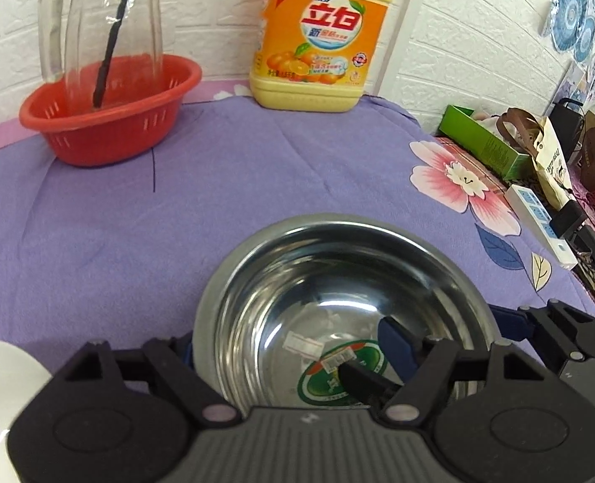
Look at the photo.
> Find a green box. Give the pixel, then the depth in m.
<483, 140>, 0.55m
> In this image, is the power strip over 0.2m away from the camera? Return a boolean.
True
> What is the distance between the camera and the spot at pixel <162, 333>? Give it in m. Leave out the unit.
0.15
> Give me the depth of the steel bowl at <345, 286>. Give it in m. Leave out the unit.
0.18
